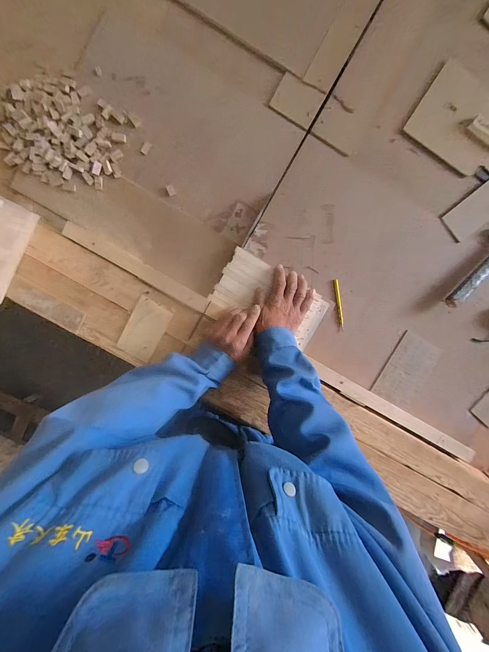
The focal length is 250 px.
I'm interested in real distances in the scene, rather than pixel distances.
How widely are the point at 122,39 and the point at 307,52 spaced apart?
38.6 cm

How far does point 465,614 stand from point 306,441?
1687 millimetres

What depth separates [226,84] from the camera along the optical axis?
1.756 feet

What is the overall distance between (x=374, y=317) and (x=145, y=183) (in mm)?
601

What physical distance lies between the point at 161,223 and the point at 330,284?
1.341 feet

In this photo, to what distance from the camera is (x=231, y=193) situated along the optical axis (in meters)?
0.559

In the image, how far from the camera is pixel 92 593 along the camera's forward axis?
0.138 metres

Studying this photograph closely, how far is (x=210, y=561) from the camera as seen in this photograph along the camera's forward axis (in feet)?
0.588

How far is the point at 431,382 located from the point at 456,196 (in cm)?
42.6

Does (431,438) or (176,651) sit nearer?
(176,651)

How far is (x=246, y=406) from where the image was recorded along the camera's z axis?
57.6 centimetres

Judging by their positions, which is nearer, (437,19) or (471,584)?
(437,19)

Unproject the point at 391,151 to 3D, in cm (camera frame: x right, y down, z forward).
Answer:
(31.9, -37.8, 53.9)

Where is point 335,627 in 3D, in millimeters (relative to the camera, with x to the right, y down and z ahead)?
(51, 169, 139)

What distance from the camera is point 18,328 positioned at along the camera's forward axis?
1.302m

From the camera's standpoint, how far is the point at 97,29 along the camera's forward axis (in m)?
0.513

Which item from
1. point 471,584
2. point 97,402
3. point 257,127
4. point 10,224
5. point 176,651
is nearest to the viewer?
point 176,651

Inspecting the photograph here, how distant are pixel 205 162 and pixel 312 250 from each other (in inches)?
12.18

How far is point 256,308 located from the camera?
51.5 cm

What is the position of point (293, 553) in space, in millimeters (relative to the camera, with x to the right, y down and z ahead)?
(41, 192, 210)

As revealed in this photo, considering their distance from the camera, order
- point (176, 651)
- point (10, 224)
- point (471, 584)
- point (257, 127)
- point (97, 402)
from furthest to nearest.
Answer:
1. point (471, 584)
2. point (257, 127)
3. point (10, 224)
4. point (97, 402)
5. point (176, 651)

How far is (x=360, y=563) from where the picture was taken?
219 millimetres

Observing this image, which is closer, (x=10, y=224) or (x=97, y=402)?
(x=97, y=402)
